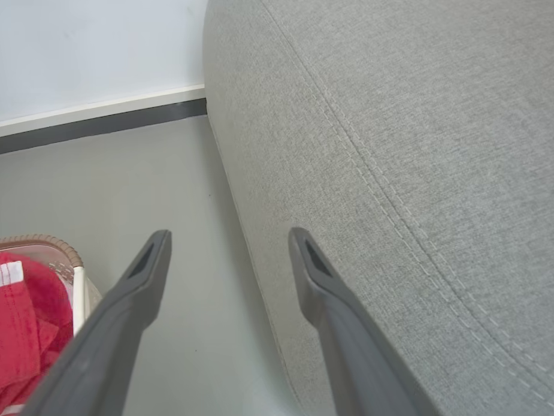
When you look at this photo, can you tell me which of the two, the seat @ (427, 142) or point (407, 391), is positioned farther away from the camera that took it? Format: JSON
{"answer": "seat @ (427, 142)"}
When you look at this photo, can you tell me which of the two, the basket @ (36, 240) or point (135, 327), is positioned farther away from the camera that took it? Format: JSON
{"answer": "basket @ (36, 240)"}
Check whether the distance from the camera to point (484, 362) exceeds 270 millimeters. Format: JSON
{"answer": false}
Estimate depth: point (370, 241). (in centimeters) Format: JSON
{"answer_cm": 14.8}
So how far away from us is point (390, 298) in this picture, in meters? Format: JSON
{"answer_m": 0.139}
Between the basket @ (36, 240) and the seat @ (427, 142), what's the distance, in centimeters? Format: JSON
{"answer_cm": 37.0}
